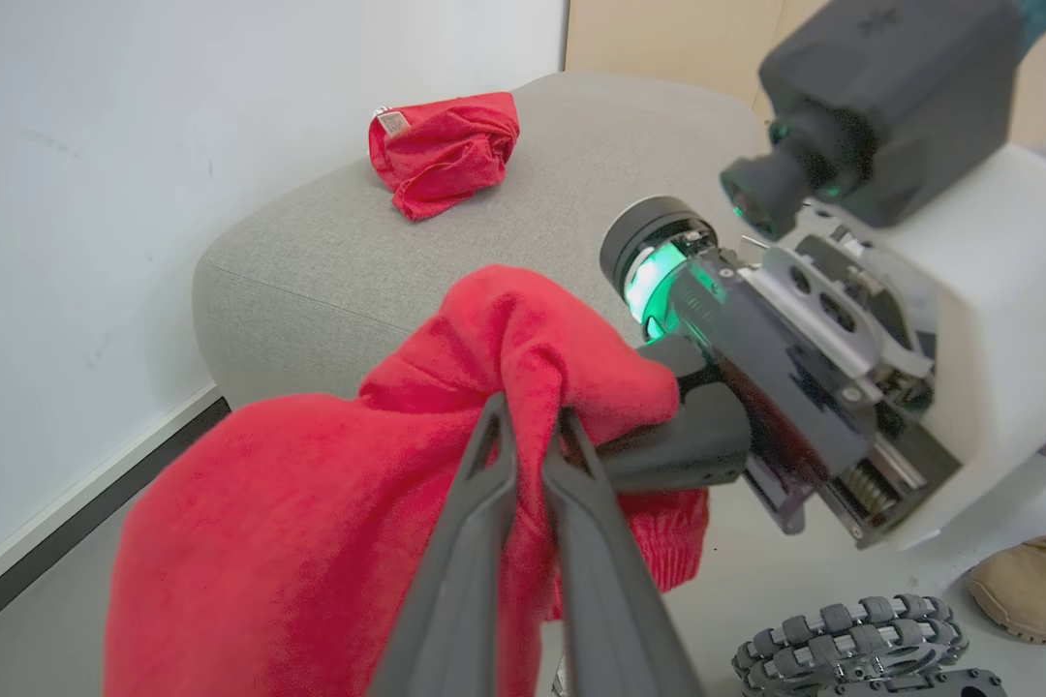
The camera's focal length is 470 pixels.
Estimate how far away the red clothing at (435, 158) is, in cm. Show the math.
True size ≈ 16.2 cm
Endpoints: (375, 169), (513, 146)
Size in the image = √((513 − 375)² + (169 − 146)²) = 140 px
Depth = focal length × true size / size in the image = 470 × 16.2 / 140 = 54.4 cm
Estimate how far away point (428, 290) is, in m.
0.44
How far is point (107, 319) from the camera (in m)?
0.56
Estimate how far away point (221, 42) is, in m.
0.57
